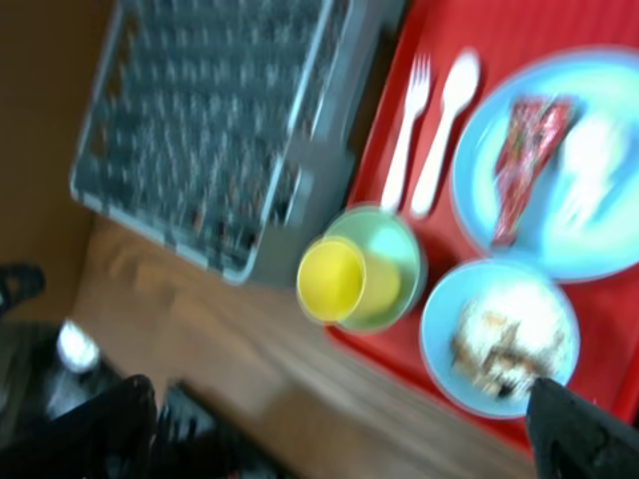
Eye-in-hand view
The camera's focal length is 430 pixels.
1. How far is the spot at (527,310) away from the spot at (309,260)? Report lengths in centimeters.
about 19.4 cm
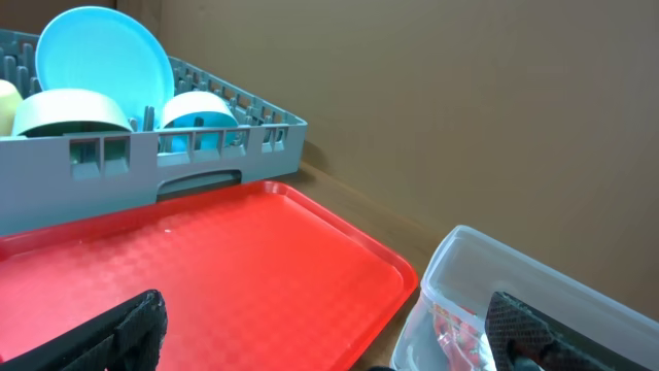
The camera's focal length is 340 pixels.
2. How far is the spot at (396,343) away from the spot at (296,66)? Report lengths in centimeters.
about 57.6 cm
